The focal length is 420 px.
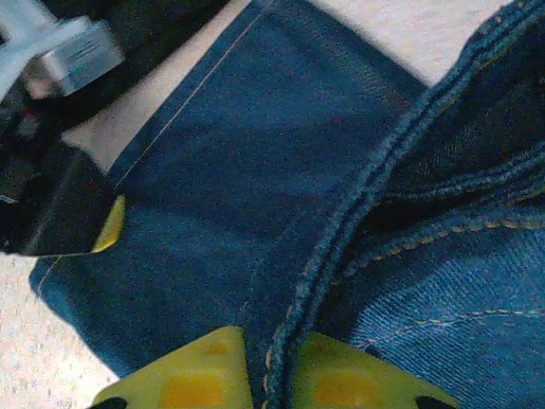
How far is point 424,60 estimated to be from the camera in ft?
0.901

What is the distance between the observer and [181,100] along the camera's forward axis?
279 millimetres

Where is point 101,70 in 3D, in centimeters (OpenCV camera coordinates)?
(-9.5, -7.4, 22.6)

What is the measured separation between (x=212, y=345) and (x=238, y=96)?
218mm

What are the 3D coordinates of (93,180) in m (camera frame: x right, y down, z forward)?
(-0.097, -0.013, 0.221)

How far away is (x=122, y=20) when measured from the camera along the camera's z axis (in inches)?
10.69

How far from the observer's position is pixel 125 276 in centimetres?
25.9

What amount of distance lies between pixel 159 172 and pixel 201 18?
119 mm

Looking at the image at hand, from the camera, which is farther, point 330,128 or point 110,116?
point 110,116

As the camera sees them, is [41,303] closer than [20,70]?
No

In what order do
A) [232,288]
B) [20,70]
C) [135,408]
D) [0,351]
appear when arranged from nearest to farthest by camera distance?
1. [135,408]
2. [20,70]
3. [232,288]
4. [0,351]

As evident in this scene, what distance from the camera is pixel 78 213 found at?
21.7cm

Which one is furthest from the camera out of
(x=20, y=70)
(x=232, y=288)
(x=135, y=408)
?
(x=232, y=288)

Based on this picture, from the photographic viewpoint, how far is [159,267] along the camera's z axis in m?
0.257

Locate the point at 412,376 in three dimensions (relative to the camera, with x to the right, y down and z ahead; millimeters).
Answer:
(23, 29, 69)

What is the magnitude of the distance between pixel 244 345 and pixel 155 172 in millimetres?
211

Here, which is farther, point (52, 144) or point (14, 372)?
point (14, 372)

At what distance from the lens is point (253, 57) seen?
0.917 feet

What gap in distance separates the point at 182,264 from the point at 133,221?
43 millimetres

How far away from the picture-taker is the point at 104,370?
0.859 ft

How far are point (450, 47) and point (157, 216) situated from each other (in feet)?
0.731

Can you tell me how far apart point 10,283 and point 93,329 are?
8.3cm

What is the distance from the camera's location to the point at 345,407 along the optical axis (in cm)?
6.1
